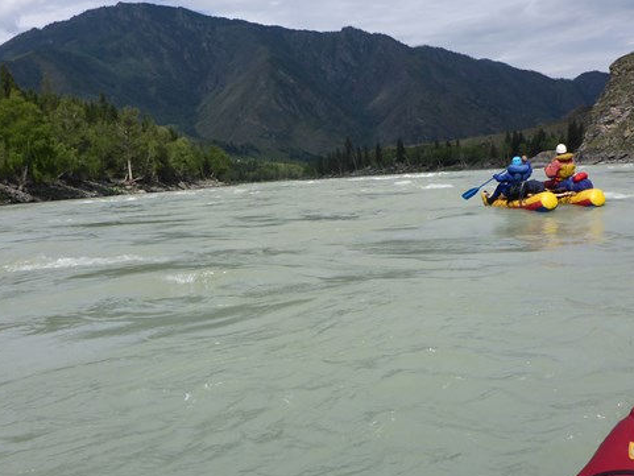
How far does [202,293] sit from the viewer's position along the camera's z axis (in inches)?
422

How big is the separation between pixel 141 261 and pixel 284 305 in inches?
271

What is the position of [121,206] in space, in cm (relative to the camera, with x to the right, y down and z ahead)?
(-1649, -266, 4847)

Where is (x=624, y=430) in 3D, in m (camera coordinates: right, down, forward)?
(1.77, 1.11, 3.11)

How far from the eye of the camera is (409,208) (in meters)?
27.0

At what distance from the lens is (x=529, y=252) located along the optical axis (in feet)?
41.9

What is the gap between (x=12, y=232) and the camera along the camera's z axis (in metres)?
26.6

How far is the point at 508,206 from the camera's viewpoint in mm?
22517

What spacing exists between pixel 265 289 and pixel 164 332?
111 inches

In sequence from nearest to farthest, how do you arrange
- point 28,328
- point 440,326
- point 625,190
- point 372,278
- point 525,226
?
point 440,326 < point 28,328 < point 372,278 < point 525,226 < point 625,190

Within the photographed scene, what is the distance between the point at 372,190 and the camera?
162 ft

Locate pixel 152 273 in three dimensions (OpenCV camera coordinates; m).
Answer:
(-3.77, 0.82, 13.05)

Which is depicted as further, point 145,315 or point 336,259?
point 336,259

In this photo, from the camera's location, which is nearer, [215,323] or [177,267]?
[215,323]

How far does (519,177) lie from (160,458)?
66.3 feet

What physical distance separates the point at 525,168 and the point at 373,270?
42.2 feet

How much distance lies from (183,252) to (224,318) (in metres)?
7.97

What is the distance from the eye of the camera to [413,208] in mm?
26836

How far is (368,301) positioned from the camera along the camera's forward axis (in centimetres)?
931

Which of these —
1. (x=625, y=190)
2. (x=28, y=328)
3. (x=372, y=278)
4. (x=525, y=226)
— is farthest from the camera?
(x=625, y=190)

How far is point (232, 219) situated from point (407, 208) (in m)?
8.68

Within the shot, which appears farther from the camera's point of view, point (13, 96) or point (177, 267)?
point (13, 96)

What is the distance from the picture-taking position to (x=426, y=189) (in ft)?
144
